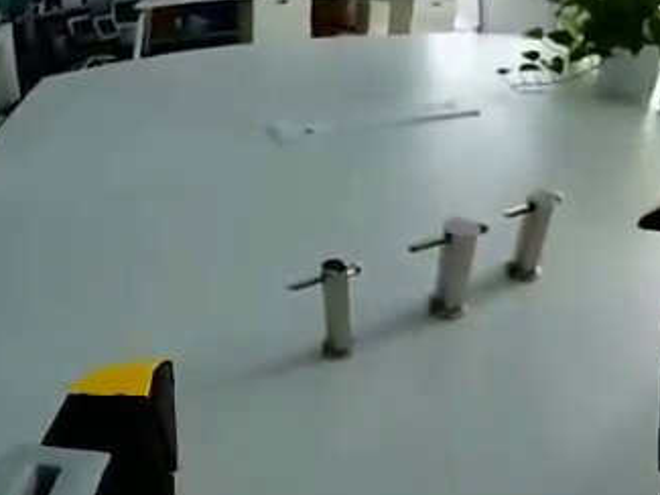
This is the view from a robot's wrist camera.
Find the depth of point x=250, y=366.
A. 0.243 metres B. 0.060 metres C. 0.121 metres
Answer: A
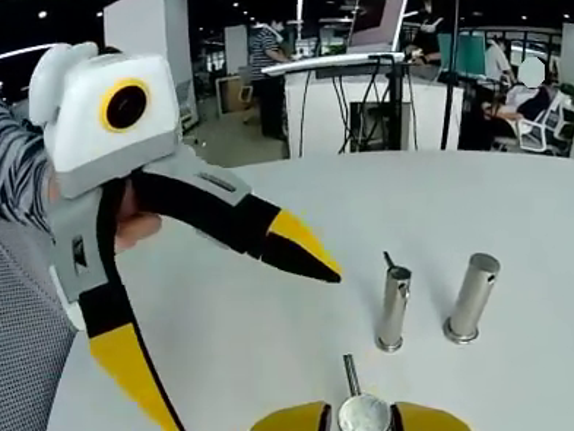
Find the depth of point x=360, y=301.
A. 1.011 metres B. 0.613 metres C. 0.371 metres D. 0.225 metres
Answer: D
